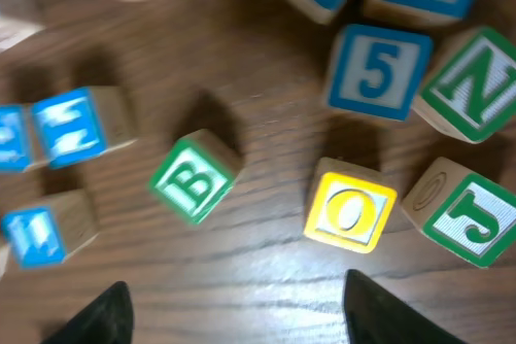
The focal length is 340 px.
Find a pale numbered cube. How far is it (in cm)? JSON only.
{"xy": [379, 61], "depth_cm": 11.9}
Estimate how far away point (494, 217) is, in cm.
12.5
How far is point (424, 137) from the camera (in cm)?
15.0
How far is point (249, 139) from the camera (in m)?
0.17
